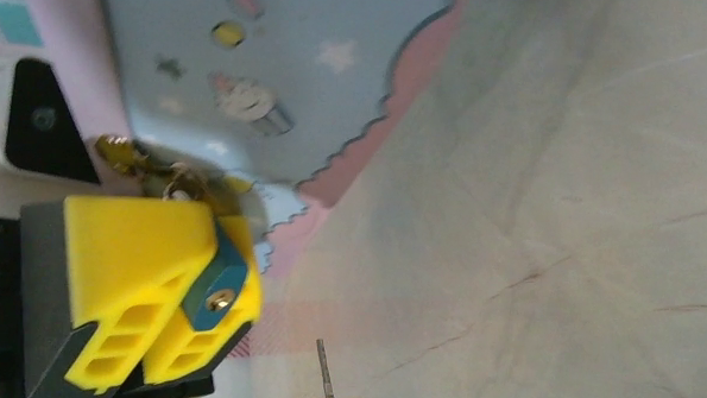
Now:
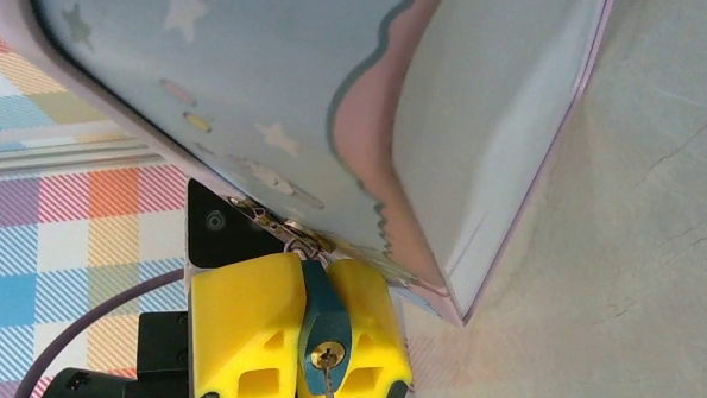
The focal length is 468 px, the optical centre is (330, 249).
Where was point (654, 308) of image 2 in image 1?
[381, 201]
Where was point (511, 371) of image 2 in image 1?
[308, 295]
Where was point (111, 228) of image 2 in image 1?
out of view
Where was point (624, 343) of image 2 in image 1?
[366, 238]
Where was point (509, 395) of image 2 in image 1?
[306, 318]
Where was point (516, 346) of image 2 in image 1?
[312, 271]
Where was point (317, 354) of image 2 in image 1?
moved
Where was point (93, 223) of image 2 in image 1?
out of view
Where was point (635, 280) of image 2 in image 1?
[373, 183]
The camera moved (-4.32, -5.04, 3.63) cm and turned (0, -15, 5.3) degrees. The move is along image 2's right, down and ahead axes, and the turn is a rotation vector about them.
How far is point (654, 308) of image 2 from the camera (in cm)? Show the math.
In image 1: (381, 201)
Lens distortion: small
With the camera's turn undone = (381, 201) rotated by (0, 15, -5.3) degrees = (506, 187)
Shift in x = 506 - 654 = -148 px
Pixels from centre = 506 - 330 = 176 px
Depth = (focal length × move right - pixels from centre × move ahead) / shift = (468 × (-4.32) - 176 × 3.63) / (-148) = (-2021.76 - 638.88) / (-148) = -2660.64 / (-148) = 18.0 cm
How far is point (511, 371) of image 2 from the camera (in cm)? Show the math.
In image 1: (308, 295)
Lens distortion: small
With the camera's turn undone = (308, 295) rotated by (0, 15, -5.3) degrees = (436, 292)
Shift in y = 292 - 371 = -79 px
Pixels from centre = 292 - 249 = 43 px
Depth = (focal length × move down - pixels from centre × move ahead) / shift = (468 × (-5.04) - 43 × 3.63) / (-79) = (-2358.72 - 156.09) / (-79) = -2514.81 / (-79) = 31.8 cm
